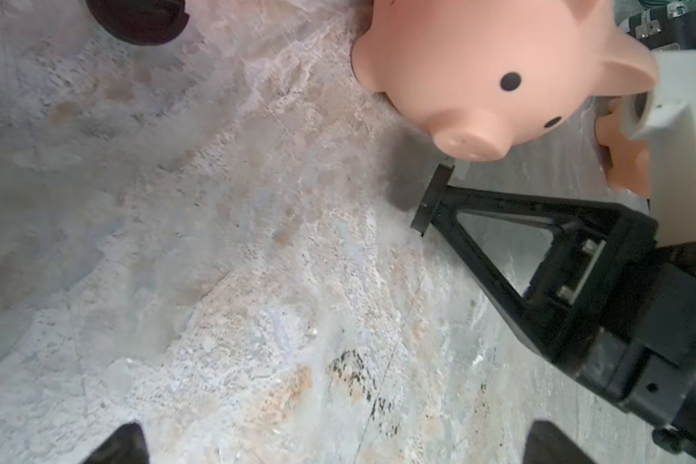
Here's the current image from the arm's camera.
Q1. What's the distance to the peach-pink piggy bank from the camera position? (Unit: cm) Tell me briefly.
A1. It's about 16.2 cm away.

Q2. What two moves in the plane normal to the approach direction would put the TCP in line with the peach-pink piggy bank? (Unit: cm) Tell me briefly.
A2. Go 6.1 cm to the right and 6.2 cm up.

